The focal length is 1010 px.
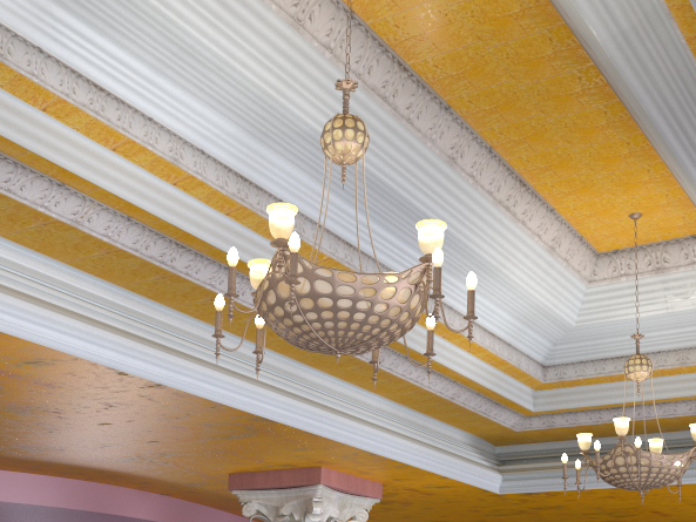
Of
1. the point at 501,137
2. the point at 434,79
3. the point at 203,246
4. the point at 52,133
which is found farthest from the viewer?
the point at 501,137

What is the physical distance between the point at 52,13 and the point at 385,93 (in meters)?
2.01

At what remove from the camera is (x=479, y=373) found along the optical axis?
27.6 ft

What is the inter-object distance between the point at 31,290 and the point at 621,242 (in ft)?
15.9

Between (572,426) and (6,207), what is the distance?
604cm

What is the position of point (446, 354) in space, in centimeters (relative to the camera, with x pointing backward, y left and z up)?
(-794, -77, -74)

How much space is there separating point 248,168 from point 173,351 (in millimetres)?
1199

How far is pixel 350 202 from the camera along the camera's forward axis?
6.42 meters

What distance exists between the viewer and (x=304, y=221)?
20.5 ft

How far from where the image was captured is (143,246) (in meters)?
5.58

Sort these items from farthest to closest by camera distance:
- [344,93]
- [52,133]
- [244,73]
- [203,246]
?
[203,246] → [244,73] → [52,133] → [344,93]

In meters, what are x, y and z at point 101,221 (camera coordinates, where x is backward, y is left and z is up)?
(-5.30, 1.28, 0.20)

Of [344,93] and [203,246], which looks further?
[203,246]

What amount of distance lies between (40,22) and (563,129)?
336 cm

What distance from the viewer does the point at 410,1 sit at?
17.9 feet

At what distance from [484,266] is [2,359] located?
3506mm

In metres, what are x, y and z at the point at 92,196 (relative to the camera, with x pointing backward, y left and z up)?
(-5.15, 1.28, 0.31)

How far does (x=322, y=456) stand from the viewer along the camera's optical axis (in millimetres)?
8185

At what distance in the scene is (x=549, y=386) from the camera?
30.2 ft

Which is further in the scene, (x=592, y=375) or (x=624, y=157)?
(x=592, y=375)

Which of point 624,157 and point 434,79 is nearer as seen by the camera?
point 434,79

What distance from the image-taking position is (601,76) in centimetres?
606

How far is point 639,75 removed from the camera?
5112 mm
